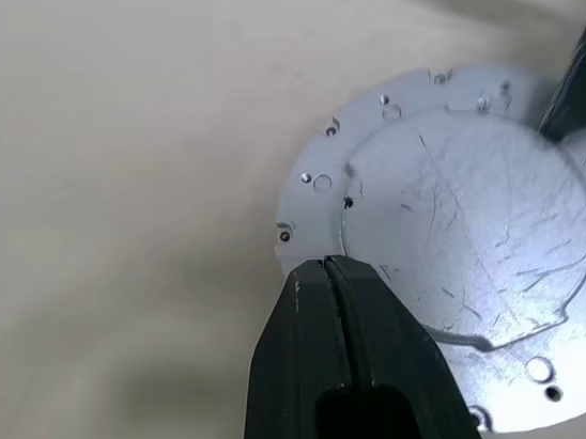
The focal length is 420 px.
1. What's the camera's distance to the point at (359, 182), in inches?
~4.9in
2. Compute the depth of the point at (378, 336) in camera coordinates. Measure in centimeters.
~6.6cm
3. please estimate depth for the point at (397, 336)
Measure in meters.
~0.067m
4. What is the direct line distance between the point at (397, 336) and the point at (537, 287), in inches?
~2.4in
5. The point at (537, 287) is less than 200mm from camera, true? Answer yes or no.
Yes
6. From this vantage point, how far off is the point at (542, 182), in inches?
~4.6in
